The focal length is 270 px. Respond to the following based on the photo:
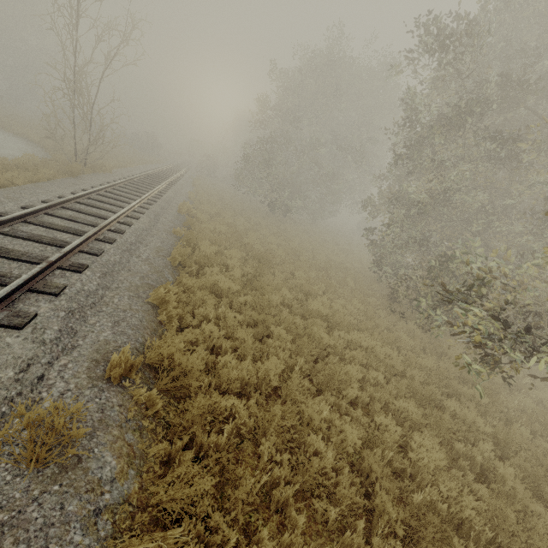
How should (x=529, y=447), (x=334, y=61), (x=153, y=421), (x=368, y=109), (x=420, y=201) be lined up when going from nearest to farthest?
(x=153, y=421) → (x=529, y=447) → (x=420, y=201) → (x=334, y=61) → (x=368, y=109)

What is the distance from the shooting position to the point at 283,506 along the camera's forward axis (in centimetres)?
352

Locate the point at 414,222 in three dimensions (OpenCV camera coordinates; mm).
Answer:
(6868, -2526, 13359)

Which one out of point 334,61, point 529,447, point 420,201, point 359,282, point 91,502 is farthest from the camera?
point 334,61

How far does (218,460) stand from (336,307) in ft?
22.1

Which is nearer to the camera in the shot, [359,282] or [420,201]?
[420,201]

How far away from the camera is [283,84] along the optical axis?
73.3ft

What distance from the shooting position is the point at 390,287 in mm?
12586

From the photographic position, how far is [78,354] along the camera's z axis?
3.93 m

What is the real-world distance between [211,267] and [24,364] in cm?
633

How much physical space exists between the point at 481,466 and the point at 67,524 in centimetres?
668

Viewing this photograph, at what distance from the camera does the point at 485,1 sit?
29.5 feet

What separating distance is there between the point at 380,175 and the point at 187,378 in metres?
16.2

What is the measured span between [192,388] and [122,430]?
1025 mm

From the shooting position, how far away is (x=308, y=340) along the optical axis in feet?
21.6

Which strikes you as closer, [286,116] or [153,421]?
[153,421]

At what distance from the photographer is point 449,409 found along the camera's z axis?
6309 millimetres

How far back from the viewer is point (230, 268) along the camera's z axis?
9898mm

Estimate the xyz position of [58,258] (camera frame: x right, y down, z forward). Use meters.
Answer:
(-4.23, -0.31, 5.38)

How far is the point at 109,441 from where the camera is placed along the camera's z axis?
311cm

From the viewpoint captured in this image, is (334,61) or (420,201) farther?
(334,61)

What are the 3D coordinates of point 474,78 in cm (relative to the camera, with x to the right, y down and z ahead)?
(821, -800, 1120)
